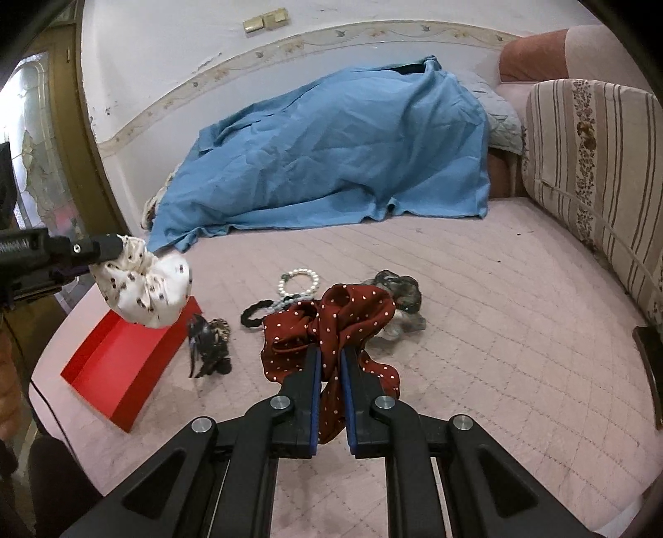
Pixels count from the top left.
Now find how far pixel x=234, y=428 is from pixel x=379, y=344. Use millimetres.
224mm
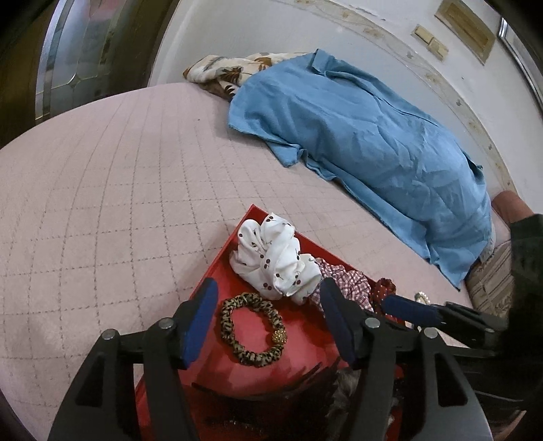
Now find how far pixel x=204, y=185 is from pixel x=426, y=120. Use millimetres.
779mm
